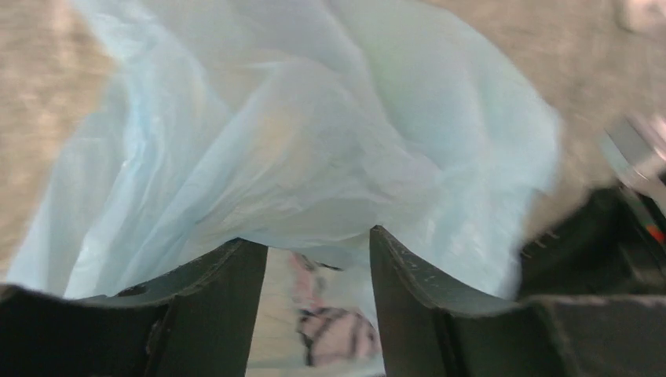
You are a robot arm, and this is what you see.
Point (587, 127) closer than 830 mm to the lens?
Yes.
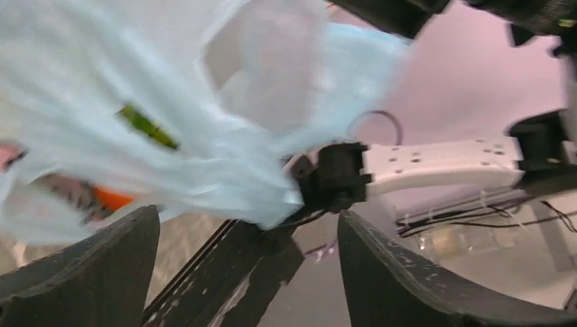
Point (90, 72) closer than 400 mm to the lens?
Yes.
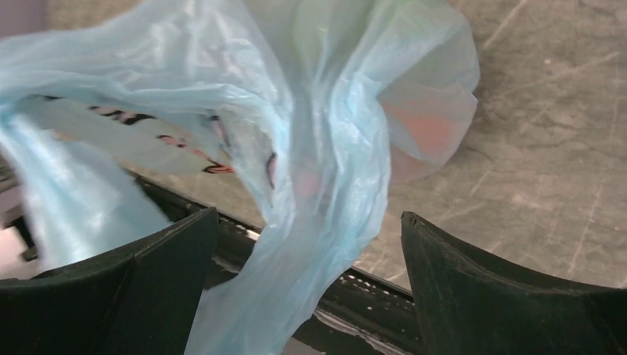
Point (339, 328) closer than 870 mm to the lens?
Yes.
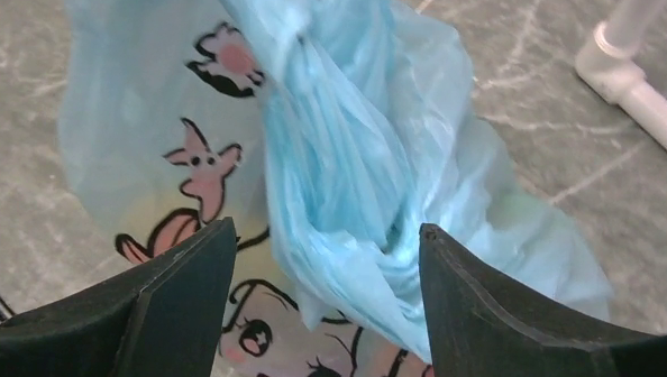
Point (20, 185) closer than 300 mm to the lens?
No.
